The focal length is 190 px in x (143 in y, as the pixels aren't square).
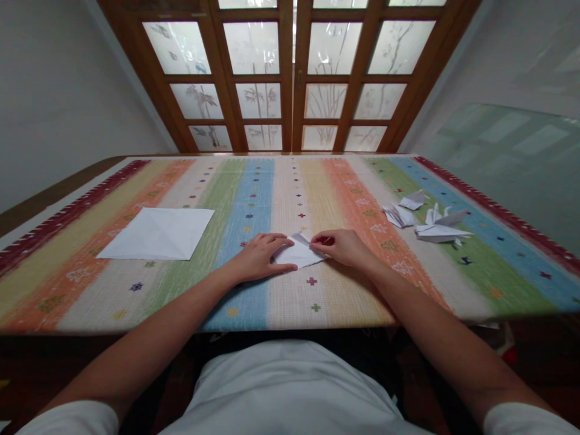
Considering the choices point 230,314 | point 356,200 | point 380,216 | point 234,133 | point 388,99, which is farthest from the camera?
point 234,133

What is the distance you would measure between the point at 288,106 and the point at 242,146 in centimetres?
75.8

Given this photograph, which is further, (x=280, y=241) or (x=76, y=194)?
(x=76, y=194)

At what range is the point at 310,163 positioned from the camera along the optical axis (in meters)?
0.80

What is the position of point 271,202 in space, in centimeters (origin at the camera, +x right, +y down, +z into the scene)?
(-5.7, -6.2, 58.3)

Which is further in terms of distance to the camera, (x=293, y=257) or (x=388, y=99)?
(x=388, y=99)

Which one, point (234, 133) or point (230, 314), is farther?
point (234, 133)

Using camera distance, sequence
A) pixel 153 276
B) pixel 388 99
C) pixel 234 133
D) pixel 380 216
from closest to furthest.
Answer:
1. pixel 153 276
2. pixel 380 216
3. pixel 388 99
4. pixel 234 133

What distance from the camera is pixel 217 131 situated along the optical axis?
2.03 meters

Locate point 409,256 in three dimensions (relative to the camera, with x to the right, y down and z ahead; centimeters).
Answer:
(27.0, 11.7, 43.2)

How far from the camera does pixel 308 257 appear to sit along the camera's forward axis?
0.41 meters

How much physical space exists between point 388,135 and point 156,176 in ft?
7.50

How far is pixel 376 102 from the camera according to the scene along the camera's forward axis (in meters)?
1.82

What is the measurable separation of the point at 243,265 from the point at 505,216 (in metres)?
0.77

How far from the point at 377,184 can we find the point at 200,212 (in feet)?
1.96

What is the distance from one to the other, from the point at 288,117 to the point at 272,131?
0.819 ft

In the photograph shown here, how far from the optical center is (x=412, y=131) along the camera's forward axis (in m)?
1.98

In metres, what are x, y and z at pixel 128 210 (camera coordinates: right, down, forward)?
(-0.479, -0.026, 0.546)

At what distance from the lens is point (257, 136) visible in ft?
7.08

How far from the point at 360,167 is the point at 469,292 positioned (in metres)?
0.62

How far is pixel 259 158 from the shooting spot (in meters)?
0.84

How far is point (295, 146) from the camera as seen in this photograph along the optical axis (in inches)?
90.74

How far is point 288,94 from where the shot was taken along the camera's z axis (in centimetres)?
178.6
